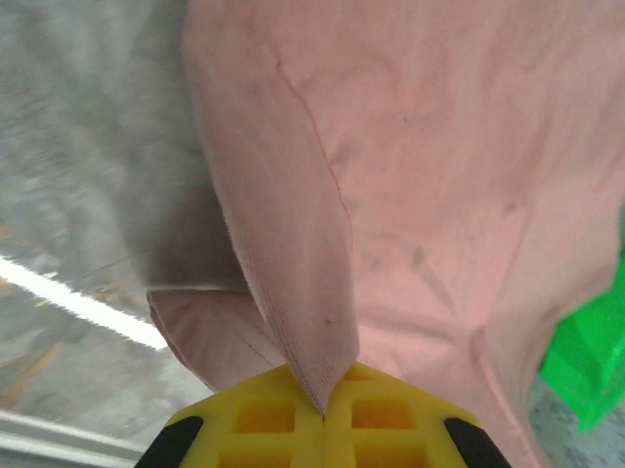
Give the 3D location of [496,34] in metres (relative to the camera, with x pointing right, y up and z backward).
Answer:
(0.106, 0.118, -0.224)

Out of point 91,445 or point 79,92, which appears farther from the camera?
point 91,445

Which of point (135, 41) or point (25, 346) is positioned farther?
point (25, 346)

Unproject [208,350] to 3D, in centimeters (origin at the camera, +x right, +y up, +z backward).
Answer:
(-5.1, -5.4, -17.9)

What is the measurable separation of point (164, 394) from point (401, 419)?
0.22 m

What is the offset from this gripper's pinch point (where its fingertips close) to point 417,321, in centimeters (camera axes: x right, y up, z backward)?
(7.0, -2.7, -18.1)

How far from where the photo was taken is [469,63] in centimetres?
22.0

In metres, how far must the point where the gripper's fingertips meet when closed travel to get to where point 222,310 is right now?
0.11

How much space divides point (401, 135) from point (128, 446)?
25.7cm

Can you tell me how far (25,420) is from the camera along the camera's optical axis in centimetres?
19.9

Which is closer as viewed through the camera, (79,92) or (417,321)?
(79,92)

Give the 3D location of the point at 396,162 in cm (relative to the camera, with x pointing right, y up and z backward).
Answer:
(4.5, 4.1, -21.8)

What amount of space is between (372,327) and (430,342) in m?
0.07

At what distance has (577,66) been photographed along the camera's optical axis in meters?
0.27

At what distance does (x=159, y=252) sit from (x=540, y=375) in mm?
724

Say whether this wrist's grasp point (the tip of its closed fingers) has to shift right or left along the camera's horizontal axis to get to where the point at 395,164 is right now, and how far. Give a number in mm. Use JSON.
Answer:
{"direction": "right", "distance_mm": 43}

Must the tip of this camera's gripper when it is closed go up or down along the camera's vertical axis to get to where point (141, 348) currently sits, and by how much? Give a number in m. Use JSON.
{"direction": "down", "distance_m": 0.031}

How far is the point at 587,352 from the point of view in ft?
1.84

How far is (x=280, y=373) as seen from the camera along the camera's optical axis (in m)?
0.08

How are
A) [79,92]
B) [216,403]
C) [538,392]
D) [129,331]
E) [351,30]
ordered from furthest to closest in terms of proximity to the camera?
[538,392], [129,331], [351,30], [79,92], [216,403]

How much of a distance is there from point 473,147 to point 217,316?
7.34 inches

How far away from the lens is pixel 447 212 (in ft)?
0.83

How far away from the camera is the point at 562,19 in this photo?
0.25 meters

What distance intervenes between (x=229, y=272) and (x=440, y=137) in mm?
150

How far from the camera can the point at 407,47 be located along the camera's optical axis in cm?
19.6

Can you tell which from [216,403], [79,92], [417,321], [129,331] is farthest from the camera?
[417,321]

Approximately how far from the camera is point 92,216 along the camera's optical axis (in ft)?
0.58
